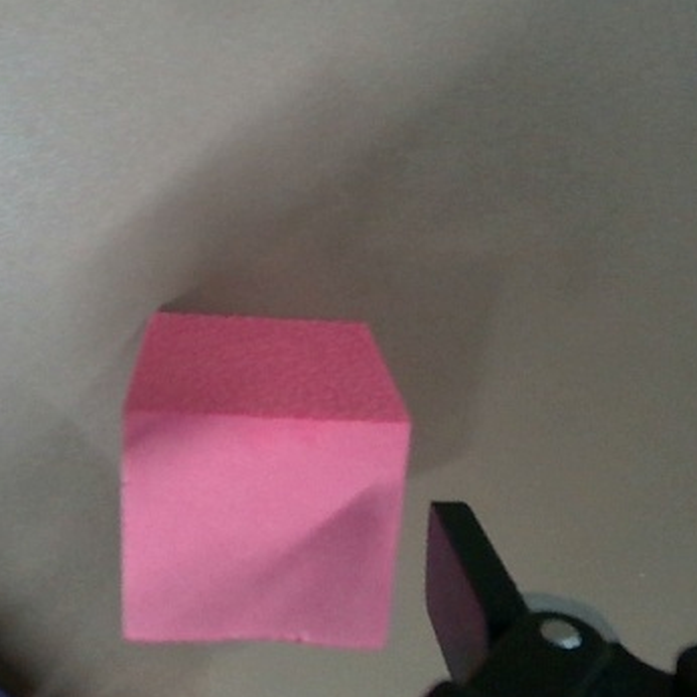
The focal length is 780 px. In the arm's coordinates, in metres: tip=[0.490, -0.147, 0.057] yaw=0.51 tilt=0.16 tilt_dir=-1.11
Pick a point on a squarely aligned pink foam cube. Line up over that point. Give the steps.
Squarely aligned pink foam cube: at (266, 424)
Spot straight below the gripper: (200, 526)
Offset right in the image ≈ 0.015 m
Offset up in the image ≈ 0.025 m
Image right, in the arm's axes = (cos(yaw), sin(yaw)) = (cos(0.51), sin(0.51)) = (0.873, 0.488)
Image up, in the arm's axes = (-sin(yaw), cos(yaw)) = (-0.488, 0.873)
Move = offset right × image right + offset up × image up = 0.015 × (0.873, 0.488) + 0.025 × (-0.488, 0.873) = (0.001, 0.029) m
Goal = tip + move = (0.490, -0.147) + (0.001, 0.029) = (0.491, -0.118) m
Distance to move = √(0.001² + 0.029²) = 0.029 m
Already lined up (within 0.02 m)? 0.029 ≥ 0.02, so no
